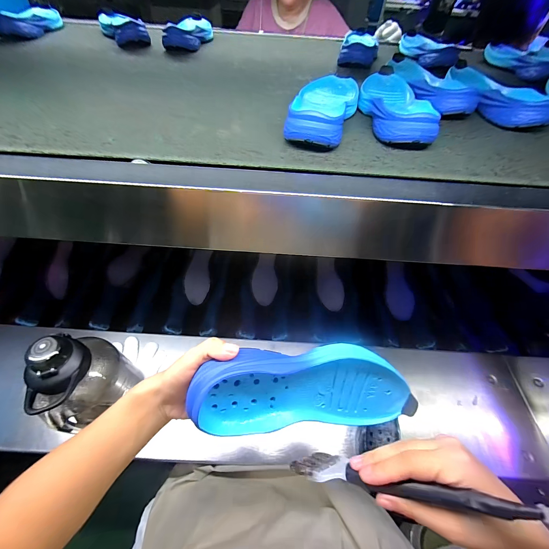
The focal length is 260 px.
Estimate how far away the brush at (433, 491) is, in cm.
21.1
